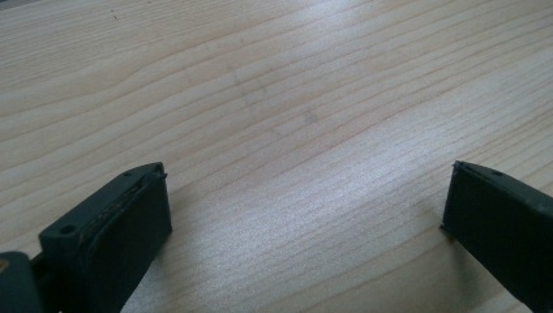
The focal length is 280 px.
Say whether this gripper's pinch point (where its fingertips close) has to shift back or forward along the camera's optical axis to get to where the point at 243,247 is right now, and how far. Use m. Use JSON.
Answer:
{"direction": "back", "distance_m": 0.019}

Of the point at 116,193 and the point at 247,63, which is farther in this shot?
the point at 247,63

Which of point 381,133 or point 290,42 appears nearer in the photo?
point 381,133

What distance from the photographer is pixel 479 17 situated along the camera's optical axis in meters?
0.141

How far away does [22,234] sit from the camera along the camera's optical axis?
0.316 ft

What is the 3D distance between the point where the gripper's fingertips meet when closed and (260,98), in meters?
0.036

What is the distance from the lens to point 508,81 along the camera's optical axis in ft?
0.401

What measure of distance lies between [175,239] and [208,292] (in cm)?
2.1

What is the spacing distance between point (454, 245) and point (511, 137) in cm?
5.3

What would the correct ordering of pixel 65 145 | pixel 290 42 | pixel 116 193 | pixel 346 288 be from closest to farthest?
1. pixel 116 193
2. pixel 346 288
3. pixel 65 145
4. pixel 290 42

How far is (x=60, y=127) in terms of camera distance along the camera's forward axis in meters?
0.115

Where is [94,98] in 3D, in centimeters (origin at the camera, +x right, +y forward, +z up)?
(-7.8, 12.1, 2.5)

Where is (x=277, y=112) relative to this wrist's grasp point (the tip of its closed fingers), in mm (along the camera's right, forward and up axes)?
(-10, 4, 24)

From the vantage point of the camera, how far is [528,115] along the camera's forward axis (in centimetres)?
11.4

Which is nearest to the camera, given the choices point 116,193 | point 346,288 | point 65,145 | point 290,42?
point 116,193

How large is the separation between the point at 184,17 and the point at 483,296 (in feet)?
0.551

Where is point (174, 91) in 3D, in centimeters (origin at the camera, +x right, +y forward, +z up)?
(-4.4, 12.2, 2.8)

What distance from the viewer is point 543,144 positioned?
10.8cm

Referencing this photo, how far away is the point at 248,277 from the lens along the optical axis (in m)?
0.090

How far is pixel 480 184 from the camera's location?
0.216 feet

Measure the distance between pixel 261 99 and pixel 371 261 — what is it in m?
0.074

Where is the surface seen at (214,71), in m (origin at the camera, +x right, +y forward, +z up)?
(-0.027, 0.127, 0.038)

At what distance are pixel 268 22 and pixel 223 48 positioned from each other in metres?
0.027

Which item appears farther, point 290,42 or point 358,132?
point 290,42

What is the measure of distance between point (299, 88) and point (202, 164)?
5.2 cm

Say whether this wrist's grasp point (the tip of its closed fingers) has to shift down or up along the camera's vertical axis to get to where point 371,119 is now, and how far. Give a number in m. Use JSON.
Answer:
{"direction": "up", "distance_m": 0.022}

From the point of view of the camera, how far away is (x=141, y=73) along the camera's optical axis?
0.415 ft
